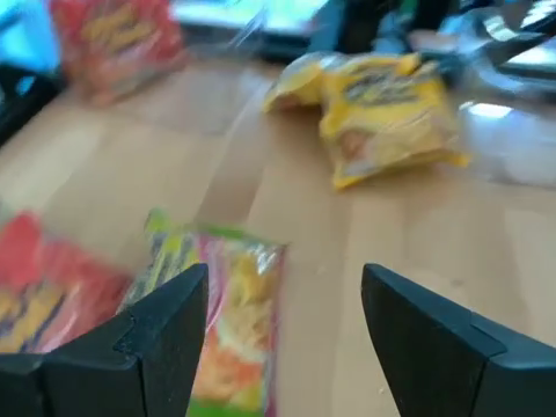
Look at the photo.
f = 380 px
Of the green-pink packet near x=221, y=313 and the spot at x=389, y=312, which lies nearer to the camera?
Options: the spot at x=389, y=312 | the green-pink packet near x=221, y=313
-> the spot at x=389, y=312
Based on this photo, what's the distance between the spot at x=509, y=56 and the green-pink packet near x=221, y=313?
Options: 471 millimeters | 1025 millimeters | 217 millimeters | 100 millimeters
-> 471 millimeters
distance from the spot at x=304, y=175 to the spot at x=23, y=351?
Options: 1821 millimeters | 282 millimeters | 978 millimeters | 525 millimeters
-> 282 millimeters
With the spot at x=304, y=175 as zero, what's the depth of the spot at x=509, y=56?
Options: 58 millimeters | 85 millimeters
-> 85 millimeters
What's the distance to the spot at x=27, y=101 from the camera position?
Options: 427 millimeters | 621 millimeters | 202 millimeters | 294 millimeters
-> 427 millimeters
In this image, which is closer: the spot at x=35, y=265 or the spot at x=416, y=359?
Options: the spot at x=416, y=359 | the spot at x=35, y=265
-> the spot at x=416, y=359
